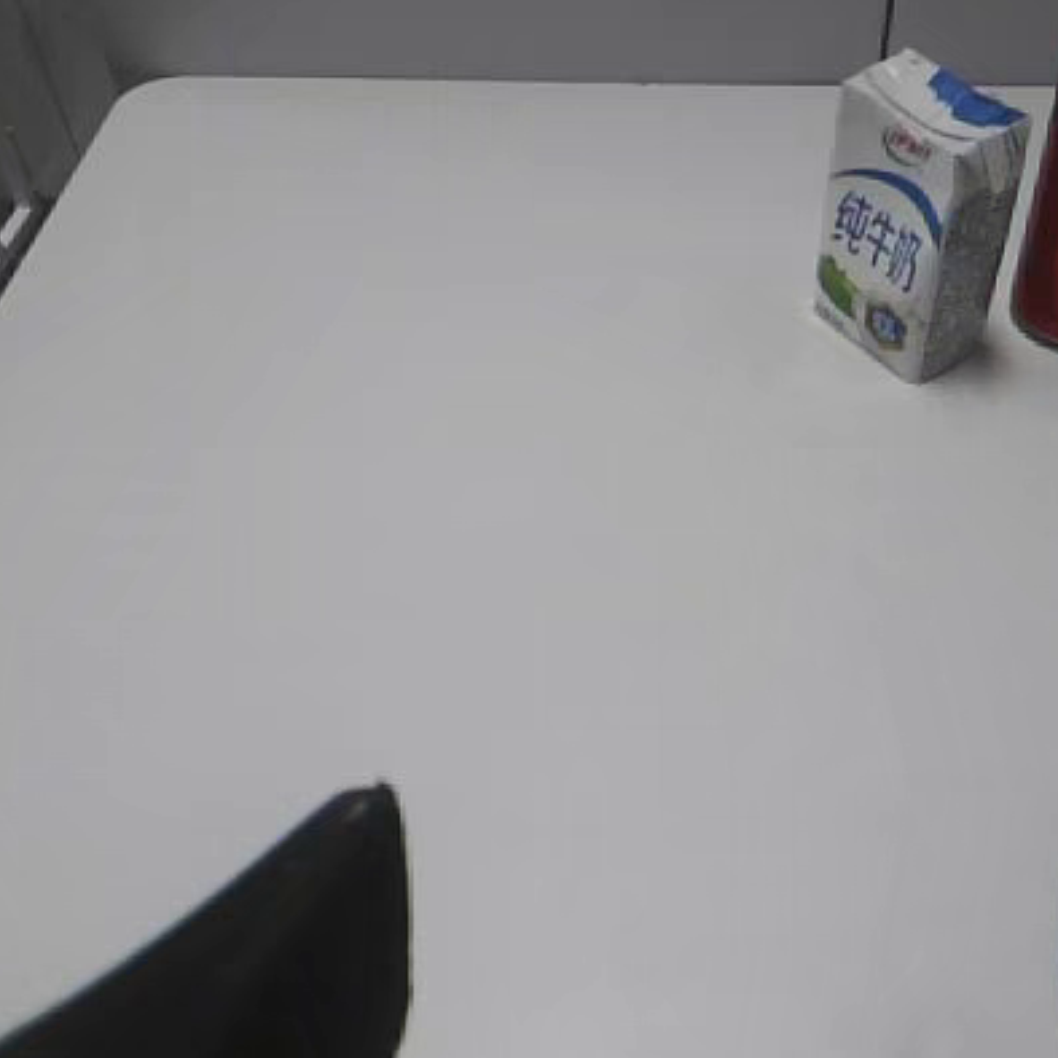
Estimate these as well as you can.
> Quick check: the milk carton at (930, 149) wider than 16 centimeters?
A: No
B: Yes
A
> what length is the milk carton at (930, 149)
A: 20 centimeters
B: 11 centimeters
B
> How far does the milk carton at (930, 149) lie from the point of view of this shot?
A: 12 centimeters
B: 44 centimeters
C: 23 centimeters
B
